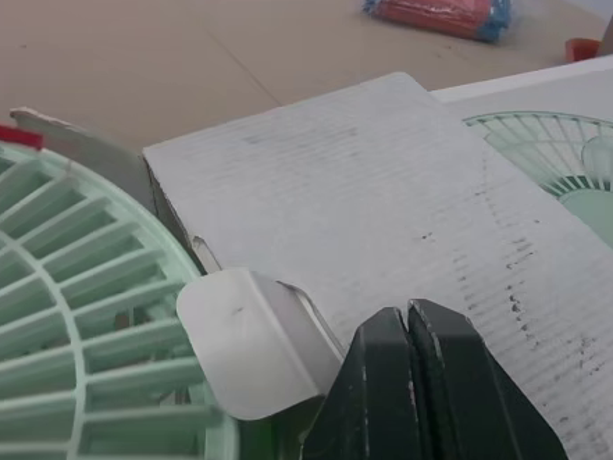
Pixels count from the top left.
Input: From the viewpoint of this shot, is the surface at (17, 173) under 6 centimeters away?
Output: no
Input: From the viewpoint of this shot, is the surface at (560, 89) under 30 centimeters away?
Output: yes
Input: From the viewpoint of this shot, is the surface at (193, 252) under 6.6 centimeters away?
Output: no
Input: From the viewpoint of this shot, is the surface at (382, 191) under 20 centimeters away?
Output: yes
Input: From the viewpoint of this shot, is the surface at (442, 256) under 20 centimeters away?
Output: yes
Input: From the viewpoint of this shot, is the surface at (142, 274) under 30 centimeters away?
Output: yes
